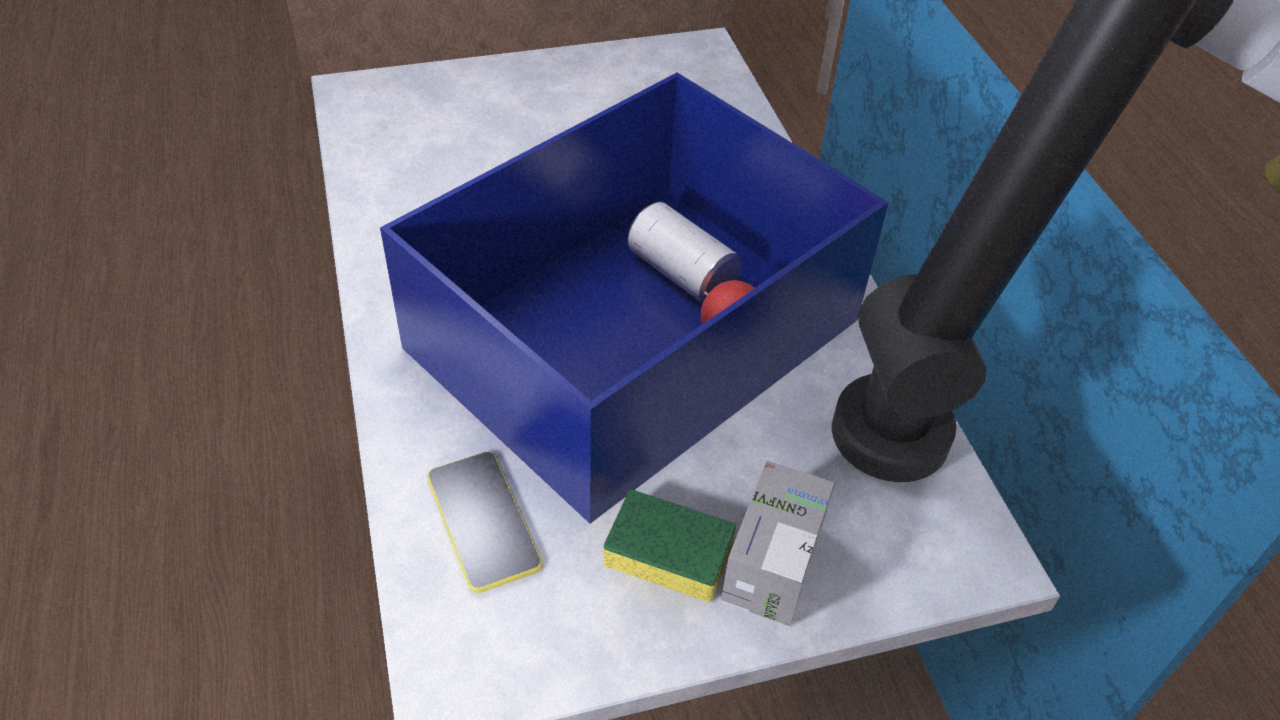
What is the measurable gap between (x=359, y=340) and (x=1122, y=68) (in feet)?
2.556

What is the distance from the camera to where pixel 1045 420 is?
134.7cm

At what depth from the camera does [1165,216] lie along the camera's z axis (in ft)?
8.633

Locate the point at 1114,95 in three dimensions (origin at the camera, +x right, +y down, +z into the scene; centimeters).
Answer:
(33.7, -18.8, 78.1)

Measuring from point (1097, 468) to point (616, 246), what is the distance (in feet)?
2.001

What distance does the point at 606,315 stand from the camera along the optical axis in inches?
47.63

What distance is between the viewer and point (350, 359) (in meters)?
1.157

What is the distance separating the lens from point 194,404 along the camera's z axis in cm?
214.0

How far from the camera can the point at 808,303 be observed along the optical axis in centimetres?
109.9

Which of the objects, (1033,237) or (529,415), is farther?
(529,415)

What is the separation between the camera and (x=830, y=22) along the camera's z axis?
276.8 cm

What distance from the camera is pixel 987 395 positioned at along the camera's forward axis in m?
1.473

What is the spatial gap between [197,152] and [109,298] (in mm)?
505

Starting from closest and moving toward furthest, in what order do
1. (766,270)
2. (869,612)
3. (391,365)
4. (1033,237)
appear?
(1033,237)
(869,612)
(391,365)
(766,270)

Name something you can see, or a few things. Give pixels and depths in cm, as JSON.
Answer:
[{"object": "phone", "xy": [484, 522], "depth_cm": 101.8}, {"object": "box", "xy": [776, 542], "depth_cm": 93.5}]

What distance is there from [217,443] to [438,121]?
0.958 m

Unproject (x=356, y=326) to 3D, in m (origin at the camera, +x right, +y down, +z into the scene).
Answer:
(-0.307, -0.036, 1.189)

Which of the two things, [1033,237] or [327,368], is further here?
[327,368]
